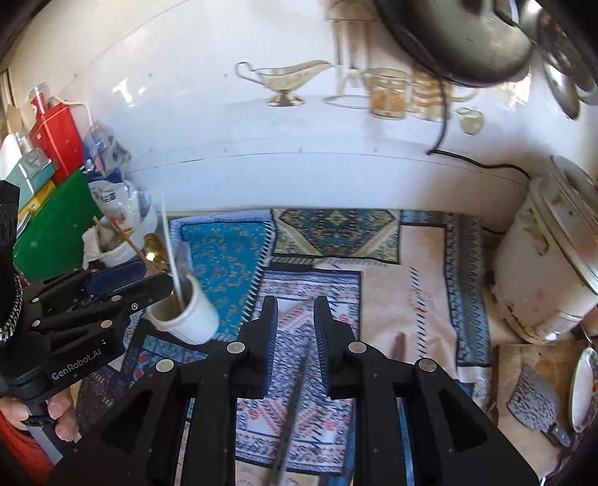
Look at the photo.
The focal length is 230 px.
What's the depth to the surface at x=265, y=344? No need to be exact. About 8 centimeters
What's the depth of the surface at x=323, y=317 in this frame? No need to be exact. About 10 centimeters
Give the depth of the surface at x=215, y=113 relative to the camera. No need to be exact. About 31 centimeters
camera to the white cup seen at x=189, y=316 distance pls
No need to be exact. About 27 centimeters
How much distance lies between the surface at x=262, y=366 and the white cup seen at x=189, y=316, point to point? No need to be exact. About 24 centimeters
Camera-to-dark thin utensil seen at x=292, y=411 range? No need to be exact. About 26 centimeters
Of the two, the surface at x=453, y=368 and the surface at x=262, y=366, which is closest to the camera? The surface at x=262, y=366
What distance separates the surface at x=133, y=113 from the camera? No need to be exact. About 31 centimeters
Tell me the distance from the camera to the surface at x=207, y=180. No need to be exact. About 42 centimeters
